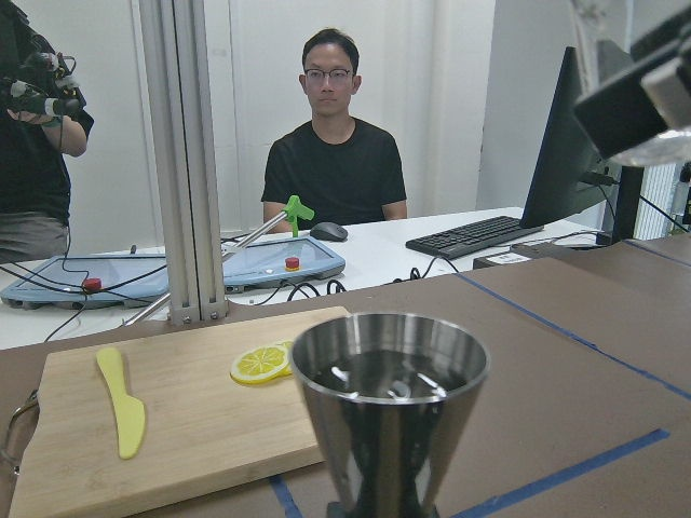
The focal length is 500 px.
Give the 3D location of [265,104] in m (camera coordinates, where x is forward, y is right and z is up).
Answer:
(2.484, -0.401, 0.781)

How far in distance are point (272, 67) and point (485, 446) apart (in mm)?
2357

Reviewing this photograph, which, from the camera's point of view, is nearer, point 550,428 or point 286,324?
point 550,428

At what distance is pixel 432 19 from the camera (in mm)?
2434

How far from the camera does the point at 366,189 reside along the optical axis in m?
1.696

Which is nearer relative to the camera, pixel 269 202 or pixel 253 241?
pixel 253 241

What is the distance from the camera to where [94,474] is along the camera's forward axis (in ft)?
1.156

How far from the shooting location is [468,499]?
0.361 m

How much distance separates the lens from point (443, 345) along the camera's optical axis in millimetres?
136

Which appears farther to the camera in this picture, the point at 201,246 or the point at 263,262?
the point at 263,262

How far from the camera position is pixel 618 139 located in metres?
0.178

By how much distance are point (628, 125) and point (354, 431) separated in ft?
0.474

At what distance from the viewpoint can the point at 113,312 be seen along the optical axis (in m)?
0.887

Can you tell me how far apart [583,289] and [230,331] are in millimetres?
521

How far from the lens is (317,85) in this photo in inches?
62.14

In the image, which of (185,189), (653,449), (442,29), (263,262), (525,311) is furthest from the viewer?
(442,29)

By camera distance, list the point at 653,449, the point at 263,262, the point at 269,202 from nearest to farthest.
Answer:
the point at 653,449 → the point at 263,262 → the point at 269,202

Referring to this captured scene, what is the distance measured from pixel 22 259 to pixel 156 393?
109.3 cm

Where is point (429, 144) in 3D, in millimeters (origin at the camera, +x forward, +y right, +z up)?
(2612, 432, 613)

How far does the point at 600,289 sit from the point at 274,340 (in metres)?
0.505

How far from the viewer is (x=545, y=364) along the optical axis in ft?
1.784

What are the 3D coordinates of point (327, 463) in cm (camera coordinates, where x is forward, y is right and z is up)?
(11.8, -0.4, -4.7)

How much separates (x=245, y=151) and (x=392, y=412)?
8.313 feet
